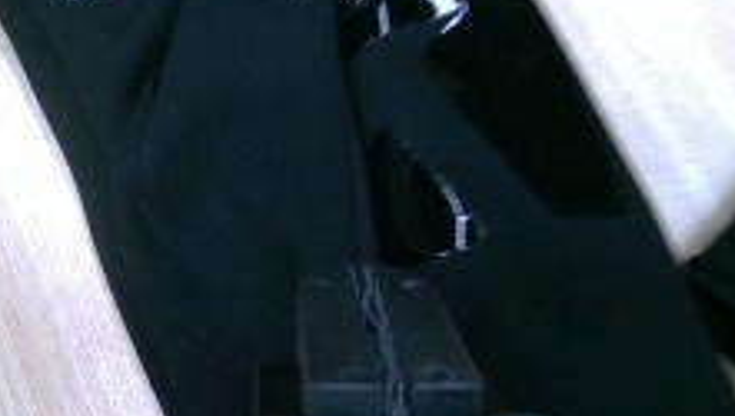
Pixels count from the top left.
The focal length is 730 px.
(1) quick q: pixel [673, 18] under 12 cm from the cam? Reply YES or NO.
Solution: NO
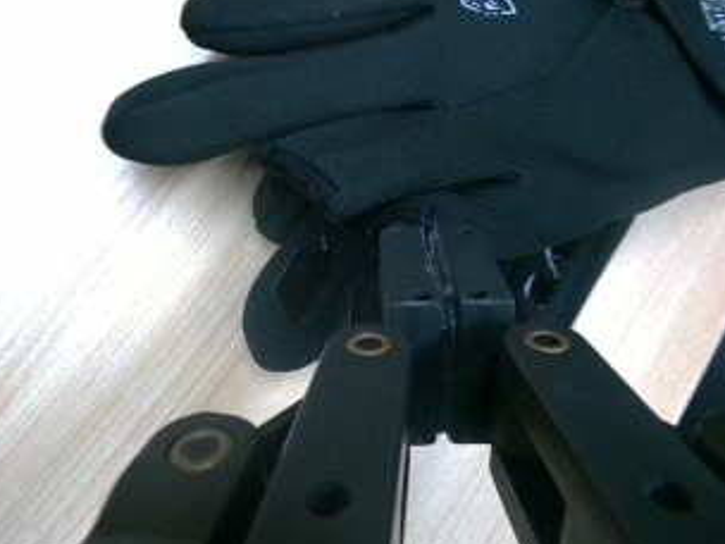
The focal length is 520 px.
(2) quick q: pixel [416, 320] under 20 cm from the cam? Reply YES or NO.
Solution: YES
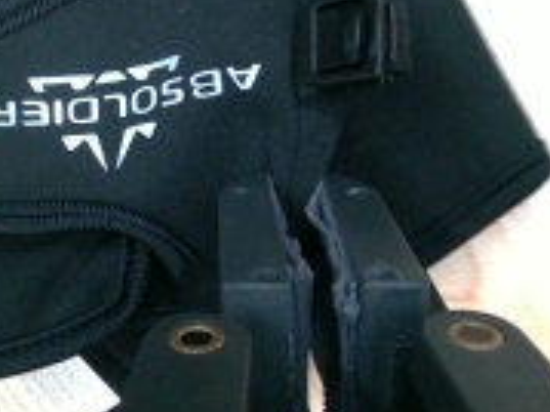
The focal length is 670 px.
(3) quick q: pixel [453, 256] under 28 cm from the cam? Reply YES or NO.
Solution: YES
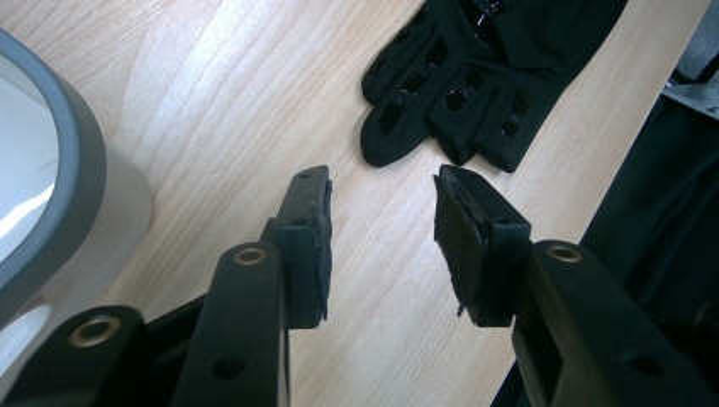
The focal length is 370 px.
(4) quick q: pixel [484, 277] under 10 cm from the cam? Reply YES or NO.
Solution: YES
